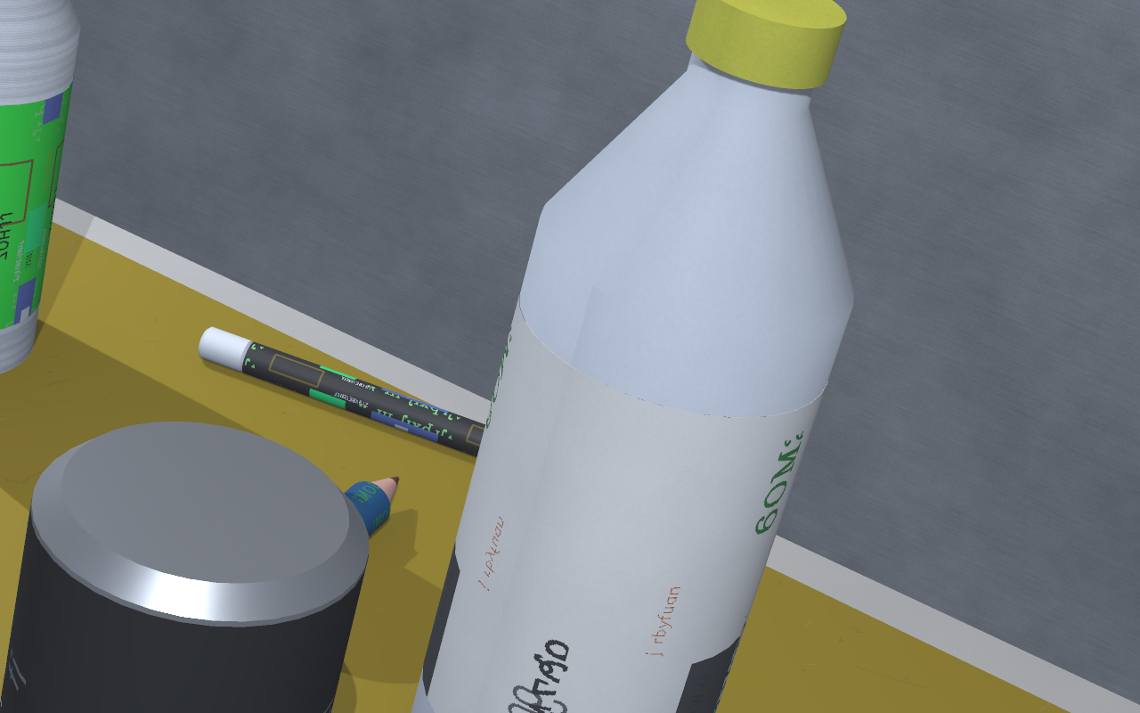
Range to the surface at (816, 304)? Roughly 45.6 cm
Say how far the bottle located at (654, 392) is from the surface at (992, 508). Roughly 56.8 cm
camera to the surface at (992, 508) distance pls Roughly 99.2 cm
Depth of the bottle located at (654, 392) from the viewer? Roughly 45.3 cm
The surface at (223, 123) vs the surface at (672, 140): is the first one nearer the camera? Nope
